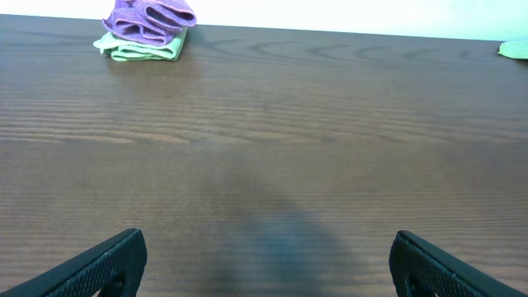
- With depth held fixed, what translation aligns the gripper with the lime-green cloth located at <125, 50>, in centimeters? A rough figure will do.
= left 22, then up 3
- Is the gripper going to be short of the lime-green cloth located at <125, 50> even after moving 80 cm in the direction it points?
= no
